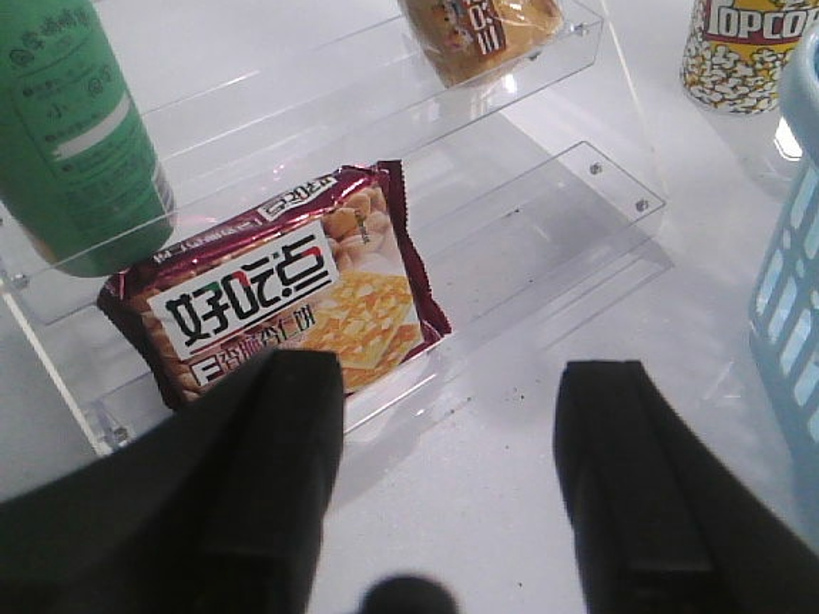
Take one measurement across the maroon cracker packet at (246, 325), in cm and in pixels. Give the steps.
Physical span ≈ 13.4 cm
Endpoints: (152, 370), (414, 247)
Span in pixels = √((414 - 152)² + (370 - 247)²) = 289 px
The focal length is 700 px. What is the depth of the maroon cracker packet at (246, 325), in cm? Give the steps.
Distance = focal length × physical span / span in pixels = 700 × 13.4 / 289 = 32.5 cm
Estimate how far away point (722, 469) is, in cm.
8.7
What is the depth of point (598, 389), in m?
0.103
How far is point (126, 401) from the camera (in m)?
0.382
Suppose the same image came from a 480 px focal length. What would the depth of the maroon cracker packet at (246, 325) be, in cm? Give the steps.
Distance = focal length × physical span / span in pixels = 480 × 13.4 / 289 = 22.3 cm
